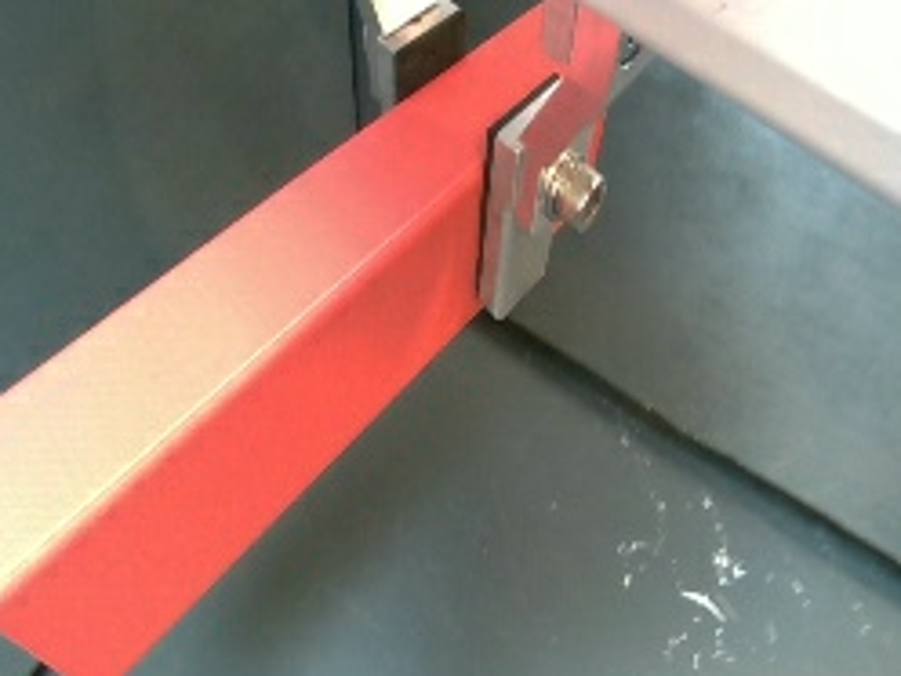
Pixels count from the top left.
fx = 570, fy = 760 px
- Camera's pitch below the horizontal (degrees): 52
